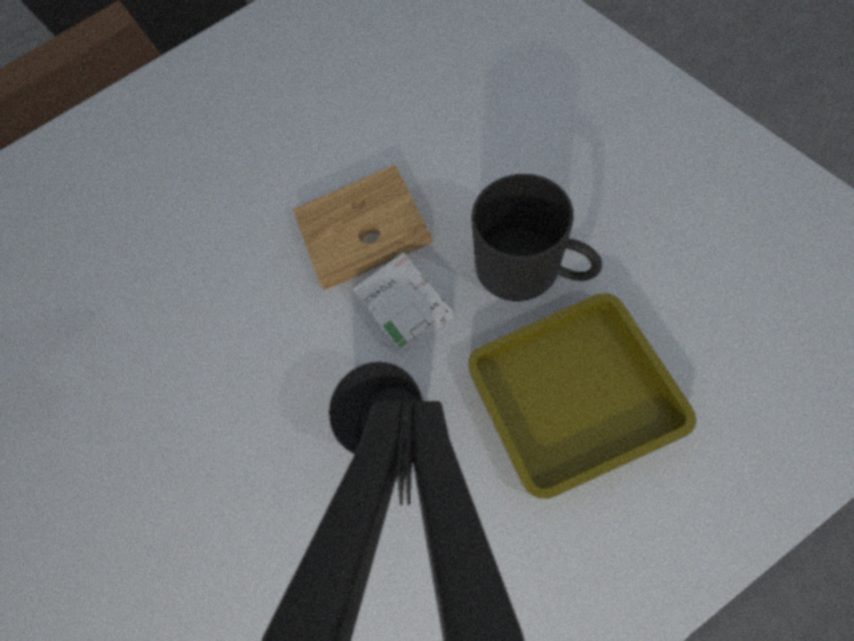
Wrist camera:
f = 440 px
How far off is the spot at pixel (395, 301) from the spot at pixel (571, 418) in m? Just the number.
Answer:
0.204
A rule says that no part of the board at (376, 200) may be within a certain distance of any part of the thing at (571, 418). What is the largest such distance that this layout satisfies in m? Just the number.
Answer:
0.140
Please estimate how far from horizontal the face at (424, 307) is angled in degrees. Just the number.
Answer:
0
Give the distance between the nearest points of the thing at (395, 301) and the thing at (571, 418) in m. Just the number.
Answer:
0.047
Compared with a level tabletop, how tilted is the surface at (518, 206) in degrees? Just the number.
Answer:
90
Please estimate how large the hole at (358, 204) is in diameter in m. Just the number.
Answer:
0.016
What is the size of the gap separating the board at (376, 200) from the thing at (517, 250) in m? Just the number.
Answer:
0.052
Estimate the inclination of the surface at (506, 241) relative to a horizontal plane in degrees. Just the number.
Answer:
0
